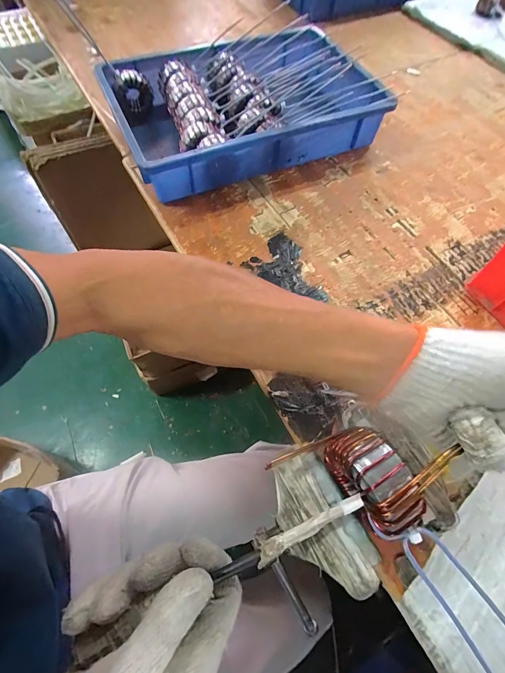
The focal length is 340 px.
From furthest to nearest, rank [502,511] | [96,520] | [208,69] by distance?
[208,69] → [96,520] → [502,511]

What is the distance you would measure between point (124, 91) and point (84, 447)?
1.006 m

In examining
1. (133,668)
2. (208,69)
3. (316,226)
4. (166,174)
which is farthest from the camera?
(208,69)

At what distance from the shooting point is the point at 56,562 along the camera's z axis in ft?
1.264

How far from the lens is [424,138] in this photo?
2.159 ft

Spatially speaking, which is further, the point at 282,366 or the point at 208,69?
the point at 208,69

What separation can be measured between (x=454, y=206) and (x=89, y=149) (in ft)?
2.327

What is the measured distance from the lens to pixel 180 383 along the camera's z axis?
1138 millimetres

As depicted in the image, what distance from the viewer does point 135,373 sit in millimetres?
1250

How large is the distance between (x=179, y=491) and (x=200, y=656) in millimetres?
275

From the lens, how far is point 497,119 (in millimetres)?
705

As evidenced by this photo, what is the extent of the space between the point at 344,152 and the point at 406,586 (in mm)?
650

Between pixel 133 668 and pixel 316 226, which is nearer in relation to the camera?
pixel 133 668

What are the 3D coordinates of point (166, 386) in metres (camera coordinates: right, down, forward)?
(-0.286, 0.166, 1.132)

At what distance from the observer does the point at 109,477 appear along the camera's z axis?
0.511m

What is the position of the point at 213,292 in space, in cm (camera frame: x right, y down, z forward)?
(-2.8, -3.0, 23.9)

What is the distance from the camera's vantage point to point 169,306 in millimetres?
238

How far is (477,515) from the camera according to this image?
352 mm

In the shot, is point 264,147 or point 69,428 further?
point 69,428

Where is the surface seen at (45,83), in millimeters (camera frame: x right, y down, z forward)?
(-643, -783, 1068)

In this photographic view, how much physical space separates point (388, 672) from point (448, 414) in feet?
3.079

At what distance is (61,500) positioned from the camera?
474 millimetres

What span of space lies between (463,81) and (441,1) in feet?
1.426
